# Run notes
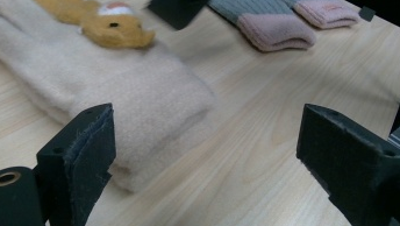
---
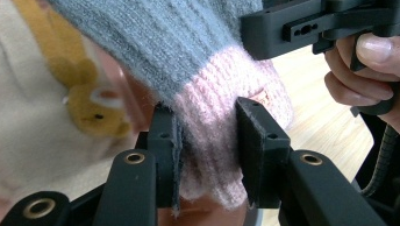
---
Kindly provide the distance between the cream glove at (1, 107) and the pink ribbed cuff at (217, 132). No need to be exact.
About 15 cm.

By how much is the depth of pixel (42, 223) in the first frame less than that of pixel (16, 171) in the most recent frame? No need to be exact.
10 cm.

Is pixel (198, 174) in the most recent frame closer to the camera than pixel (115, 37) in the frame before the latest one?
Yes.

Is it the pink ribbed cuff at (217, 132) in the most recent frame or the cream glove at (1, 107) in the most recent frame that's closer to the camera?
The pink ribbed cuff.

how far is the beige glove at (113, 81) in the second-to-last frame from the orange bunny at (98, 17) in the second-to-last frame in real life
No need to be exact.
About 5 cm.

